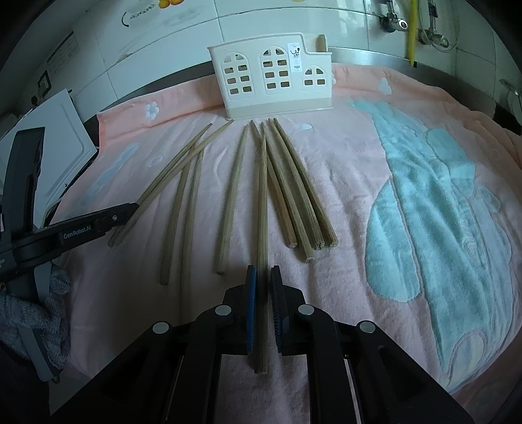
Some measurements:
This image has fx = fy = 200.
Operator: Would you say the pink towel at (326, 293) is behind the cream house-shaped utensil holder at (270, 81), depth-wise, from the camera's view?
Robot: Nope
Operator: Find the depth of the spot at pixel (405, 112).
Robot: It's 282 millimetres away.
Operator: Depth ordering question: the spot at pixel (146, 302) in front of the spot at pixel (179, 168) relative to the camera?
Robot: Yep
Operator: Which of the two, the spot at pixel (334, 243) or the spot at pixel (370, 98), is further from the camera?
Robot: That's the spot at pixel (370, 98).
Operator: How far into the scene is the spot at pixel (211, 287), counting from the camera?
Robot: Estimated at 129 millimetres.
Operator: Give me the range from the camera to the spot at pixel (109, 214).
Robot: Looks like 154 millimetres.
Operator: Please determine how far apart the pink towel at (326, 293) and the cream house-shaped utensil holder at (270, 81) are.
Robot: Around 305 millimetres.
